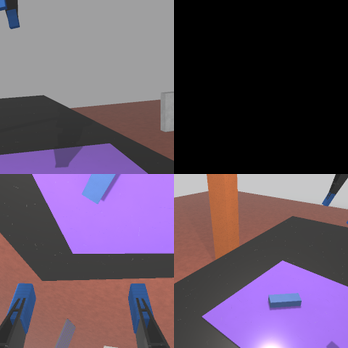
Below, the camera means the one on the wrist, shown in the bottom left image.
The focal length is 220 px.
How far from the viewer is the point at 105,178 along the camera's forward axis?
0.37 meters

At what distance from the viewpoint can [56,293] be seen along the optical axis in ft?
7.95

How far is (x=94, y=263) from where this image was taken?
0.57 metres

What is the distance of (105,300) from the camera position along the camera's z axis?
7.188 feet

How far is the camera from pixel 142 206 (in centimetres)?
40.3

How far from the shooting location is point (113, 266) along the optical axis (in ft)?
1.83

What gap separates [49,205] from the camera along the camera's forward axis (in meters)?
0.48
